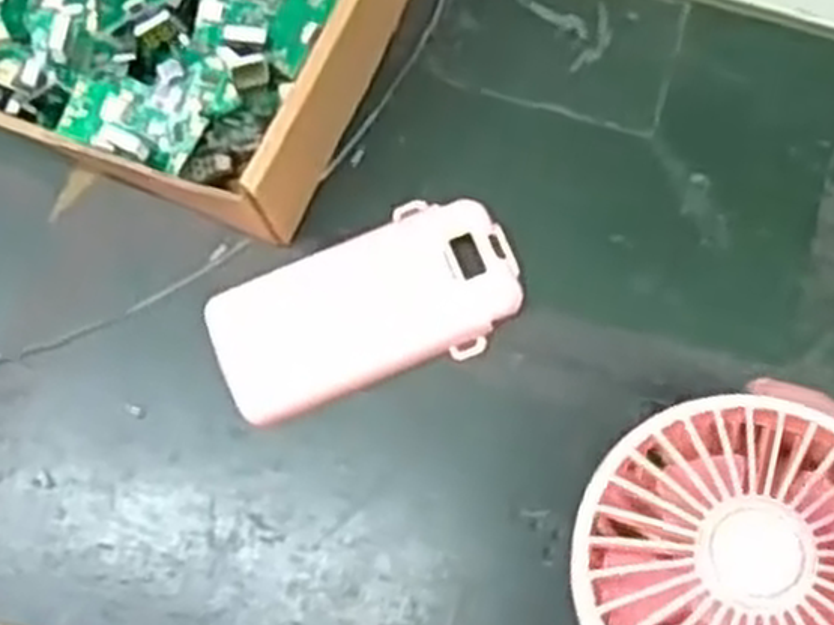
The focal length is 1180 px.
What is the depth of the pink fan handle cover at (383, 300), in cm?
37.0
